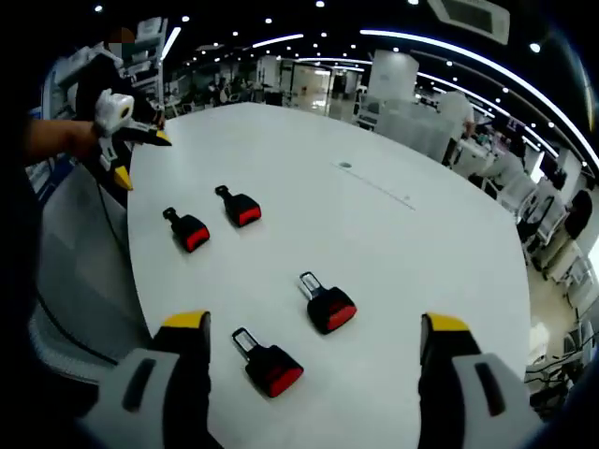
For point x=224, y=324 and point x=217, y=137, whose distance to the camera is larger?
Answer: Point x=217, y=137
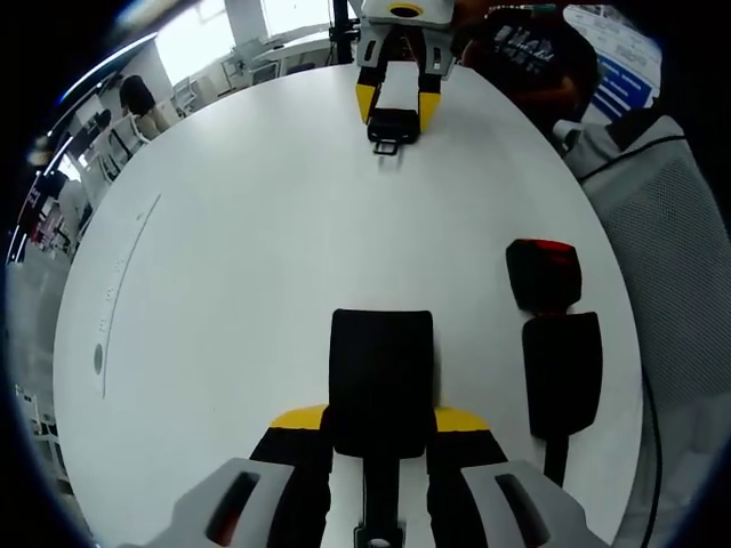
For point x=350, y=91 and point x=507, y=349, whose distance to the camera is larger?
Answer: Point x=350, y=91
